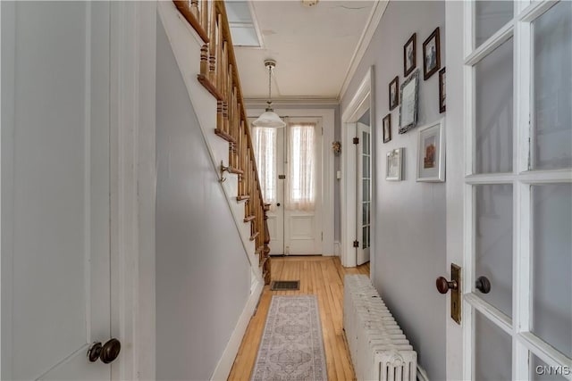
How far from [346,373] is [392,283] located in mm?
646

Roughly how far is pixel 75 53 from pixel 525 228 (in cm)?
105

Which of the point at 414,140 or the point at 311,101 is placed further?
the point at 311,101

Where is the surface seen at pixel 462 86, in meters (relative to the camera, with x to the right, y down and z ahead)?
(0.49, -0.29, 0.76)

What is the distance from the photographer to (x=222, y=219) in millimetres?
1623

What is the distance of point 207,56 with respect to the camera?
1.30m

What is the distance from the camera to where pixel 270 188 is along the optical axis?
181 inches

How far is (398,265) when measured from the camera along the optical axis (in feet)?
5.77

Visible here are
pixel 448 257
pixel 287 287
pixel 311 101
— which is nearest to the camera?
pixel 448 257

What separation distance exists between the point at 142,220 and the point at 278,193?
3.86m

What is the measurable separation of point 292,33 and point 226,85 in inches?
50.0

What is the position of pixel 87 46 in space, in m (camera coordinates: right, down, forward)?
(-0.46, -0.34, 0.63)

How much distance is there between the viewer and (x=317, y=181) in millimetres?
4590

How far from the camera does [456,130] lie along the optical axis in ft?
2.62

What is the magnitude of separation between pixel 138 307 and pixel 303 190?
391 centimetres

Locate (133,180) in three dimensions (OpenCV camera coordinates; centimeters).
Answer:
(-41, -3, 73)

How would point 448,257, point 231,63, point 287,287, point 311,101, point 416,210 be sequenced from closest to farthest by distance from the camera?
point 448,257
point 416,210
point 231,63
point 287,287
point 311,101

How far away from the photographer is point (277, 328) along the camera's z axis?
89.4 inches

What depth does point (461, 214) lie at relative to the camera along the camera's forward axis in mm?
770

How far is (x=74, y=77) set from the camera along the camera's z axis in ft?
1.97

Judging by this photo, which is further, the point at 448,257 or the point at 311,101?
the point at 311,101

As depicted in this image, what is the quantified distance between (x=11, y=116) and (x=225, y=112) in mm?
1246

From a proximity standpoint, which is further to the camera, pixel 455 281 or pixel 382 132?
pixel 382 132
